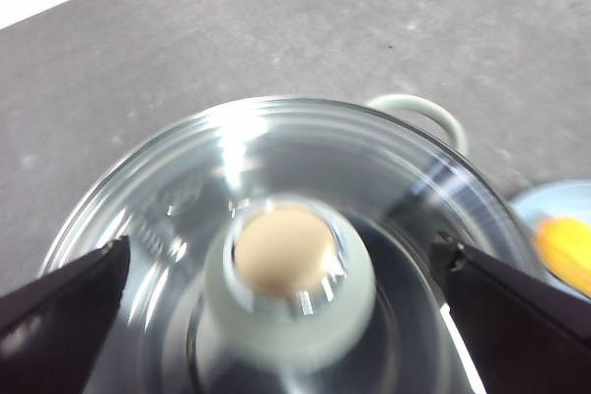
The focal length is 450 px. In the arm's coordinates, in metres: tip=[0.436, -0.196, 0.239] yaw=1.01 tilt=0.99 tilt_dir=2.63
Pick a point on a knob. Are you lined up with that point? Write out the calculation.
Knob: pixel (287, 276)
Where the gripper would land if lowered straight down: (289, 288)
Gap right in the picture: about -0.001 m
Gap up in the picture: about 0.004 m
Picture right, in the arm's axes = (cos(yaw), sin(yaw)) = (cos(1.01), sin(1.01)) = (0.532, 0.847)
Picture up, in the arm's axes = (-sin(yaw), cos(yaw)) = (-0.847, 0.532)
Move = gap right * picture right + gap up * picture up = -0.001 * (0.532, 0.847) + 0.004 * (-0.847, 0.532) = (-0.004, 0.001) m
Goal = tip + move = (0.436, -0.196) + (-0.004, 0.001) = (0.432, -0.195) m
Distance to move = sqrt((-0.004)^2 + 0.001^2) = 0.004 m
Lined up (within 0.02 m)? 0.004 < 0.02, so yes
